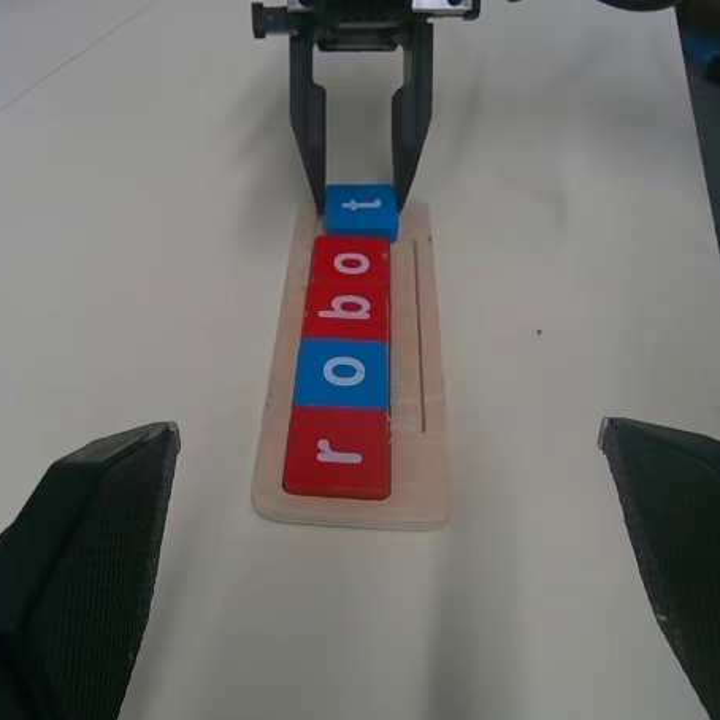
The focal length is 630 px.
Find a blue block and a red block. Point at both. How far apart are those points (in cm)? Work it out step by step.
Blue block: pixel (341, 373), depth ≈ 23.3 cm
Red block: pixel (337, 448), depth ≈ 21.2 cm
Difference in the image plane ≈ 2.5 cm
Depth difference = 23.3 − 21.2 = 2.1 cm
Distance = √(difference in the image plane² + depth difference²) = √(2.5² + 2.1²) = 3.3 cm
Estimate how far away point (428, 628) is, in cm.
18.5
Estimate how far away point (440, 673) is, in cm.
17.7
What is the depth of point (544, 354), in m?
0.258
